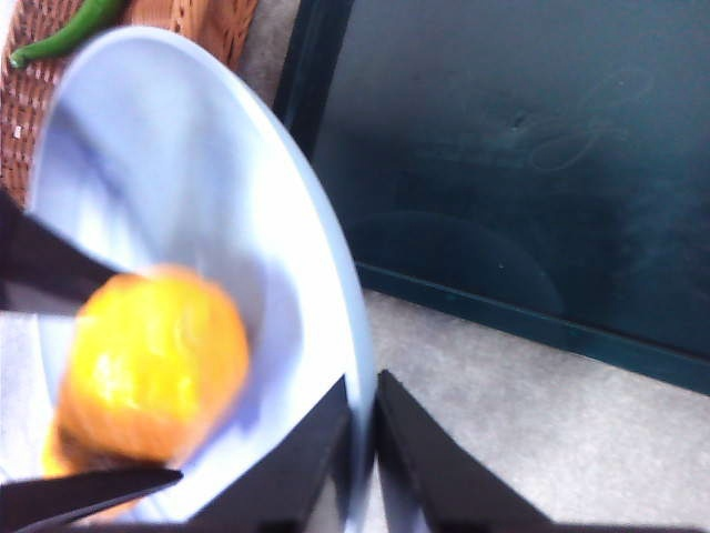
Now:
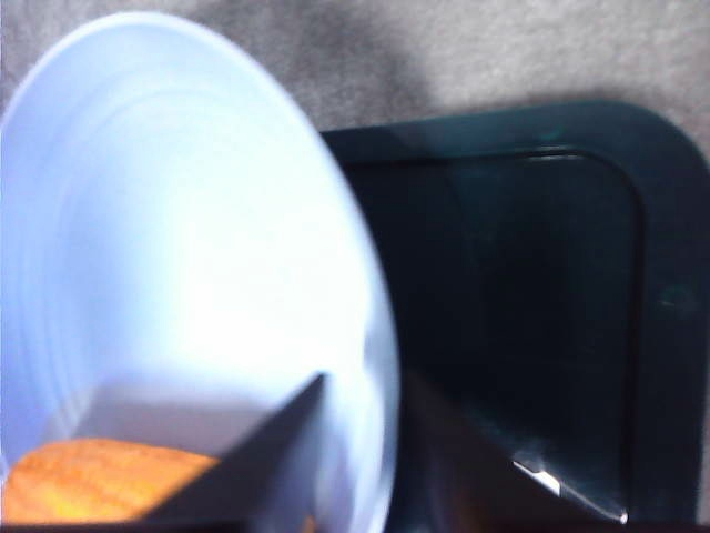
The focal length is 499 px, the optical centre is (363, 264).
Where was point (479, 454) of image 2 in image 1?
on the gripper
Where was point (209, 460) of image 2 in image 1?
on the gripper
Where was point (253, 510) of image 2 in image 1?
on the gripper
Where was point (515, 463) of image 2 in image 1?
on the gripper
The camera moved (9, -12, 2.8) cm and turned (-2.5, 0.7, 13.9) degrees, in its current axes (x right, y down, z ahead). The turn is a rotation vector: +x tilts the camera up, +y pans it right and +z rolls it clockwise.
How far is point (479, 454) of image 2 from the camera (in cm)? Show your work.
Match in image 1: it moves with the camera, so can't triangulate
Estimated depth ≈ 8.6 cm
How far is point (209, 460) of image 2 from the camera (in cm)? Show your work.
Match in image 1: it moves with the camera, so can't triangulate
Estimated depth ≈ 7.9 cm
